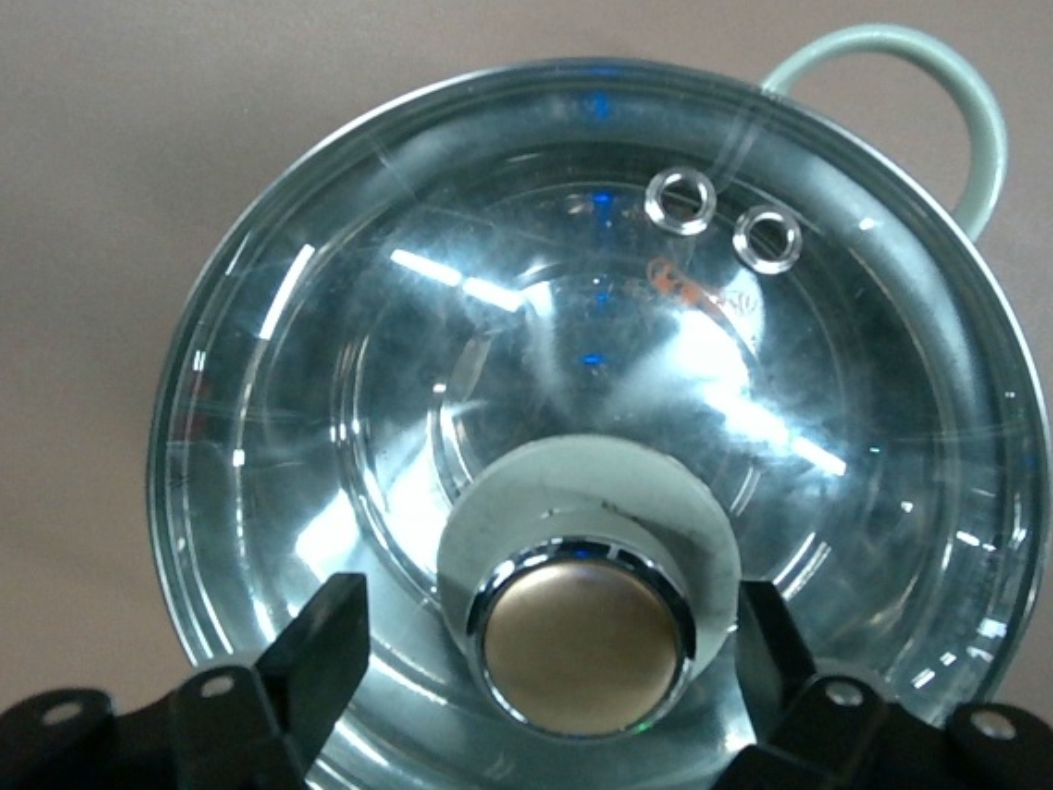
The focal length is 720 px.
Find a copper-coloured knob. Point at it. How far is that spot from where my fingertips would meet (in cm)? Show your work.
Where the fingertips would meet: pixel (553, 625), depth ≈ 16.4 cm
Copper-coloured knob: pixel (583, 629), depth ≈ 13.3 cm
Ahead = object depth - fingertip depth = 13.3 - 16.4 = -3.1 cm
Right of the fingertips ≈ 0.8 cm
Down from the fingertips ≈ -1.1 cm
Distance = √(ahead² + right² + down²) = √((-3.1)² + 0.8² + (-1.1)²) = 3.4 cm
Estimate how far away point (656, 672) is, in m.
0.13
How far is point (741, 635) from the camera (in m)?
0.15
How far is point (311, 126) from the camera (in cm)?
30.3
